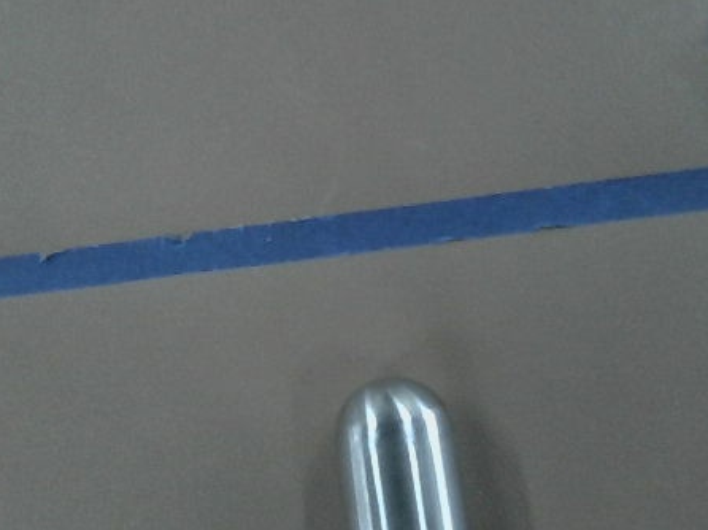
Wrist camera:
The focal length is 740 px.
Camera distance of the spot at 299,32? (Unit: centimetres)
18.2 centimetres
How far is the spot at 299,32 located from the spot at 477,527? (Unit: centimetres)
12.4 centimetres
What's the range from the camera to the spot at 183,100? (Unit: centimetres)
18.2 centimetres
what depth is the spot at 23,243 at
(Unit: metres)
0.181 metres
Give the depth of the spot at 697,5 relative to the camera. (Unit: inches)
6.9 inches
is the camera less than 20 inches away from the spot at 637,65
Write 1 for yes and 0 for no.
1
